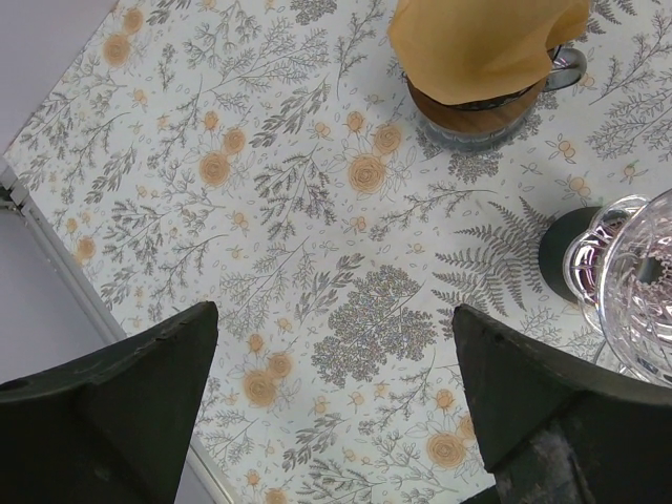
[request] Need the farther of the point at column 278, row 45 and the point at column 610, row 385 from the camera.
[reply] point at column 278, row 45
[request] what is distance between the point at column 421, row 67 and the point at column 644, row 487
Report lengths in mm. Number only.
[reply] 231
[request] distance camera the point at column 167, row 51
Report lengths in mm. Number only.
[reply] 482
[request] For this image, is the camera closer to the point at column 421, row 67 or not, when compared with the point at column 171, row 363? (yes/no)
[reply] No
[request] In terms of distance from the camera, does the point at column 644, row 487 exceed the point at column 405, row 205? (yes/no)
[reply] No
